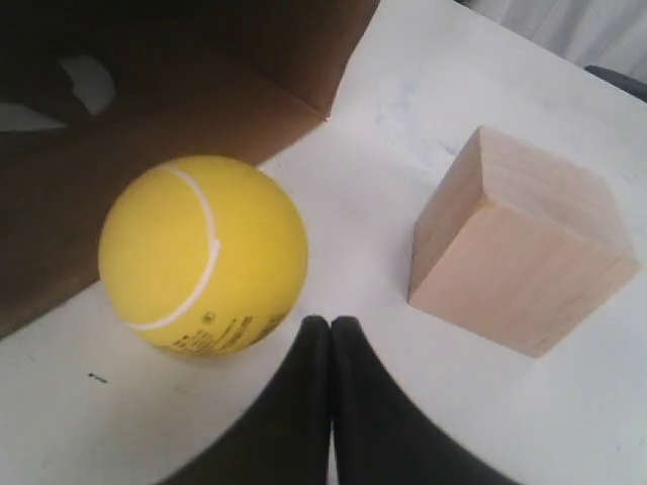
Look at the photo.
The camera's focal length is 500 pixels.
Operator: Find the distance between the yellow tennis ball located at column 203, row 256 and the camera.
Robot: 4.5 in
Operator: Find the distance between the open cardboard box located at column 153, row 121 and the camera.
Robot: 8.8 in
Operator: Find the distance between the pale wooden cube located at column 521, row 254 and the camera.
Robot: 6.8 in
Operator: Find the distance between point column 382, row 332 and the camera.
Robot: 7.3 in
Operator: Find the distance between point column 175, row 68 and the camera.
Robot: 10.5 in
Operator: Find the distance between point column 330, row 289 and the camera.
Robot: 7.6 in
